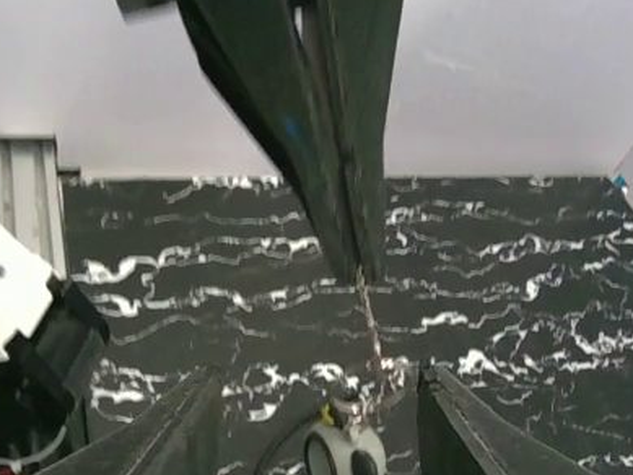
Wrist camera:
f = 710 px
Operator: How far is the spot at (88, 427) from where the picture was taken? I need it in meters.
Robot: 0.524
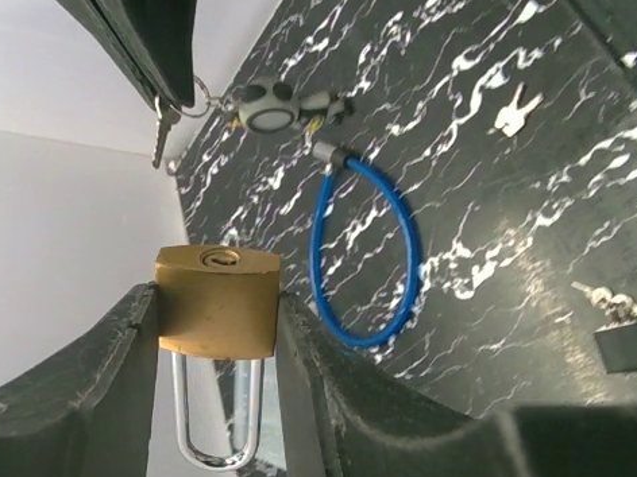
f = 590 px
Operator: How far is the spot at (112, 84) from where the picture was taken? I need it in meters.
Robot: 0.973
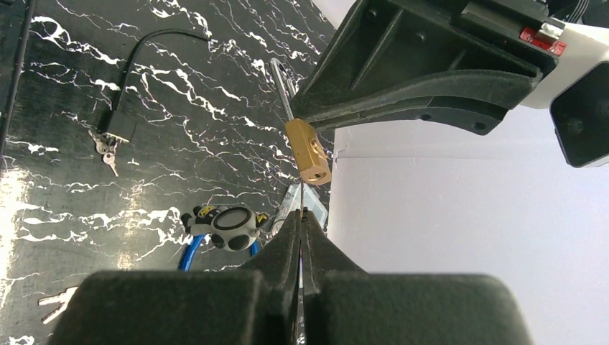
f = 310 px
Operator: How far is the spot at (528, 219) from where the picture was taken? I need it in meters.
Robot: 0.657
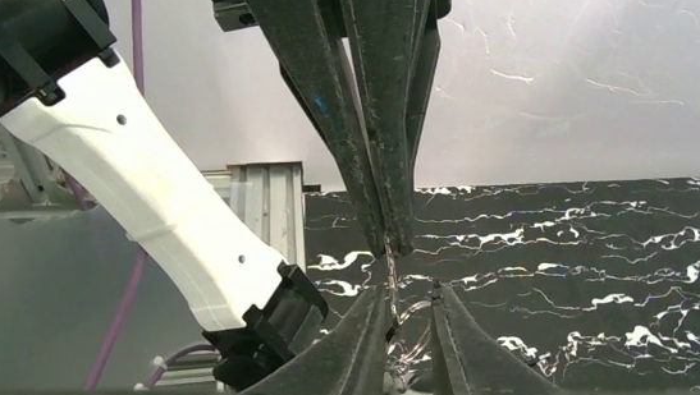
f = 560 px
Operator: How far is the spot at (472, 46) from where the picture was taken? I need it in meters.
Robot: 0.655
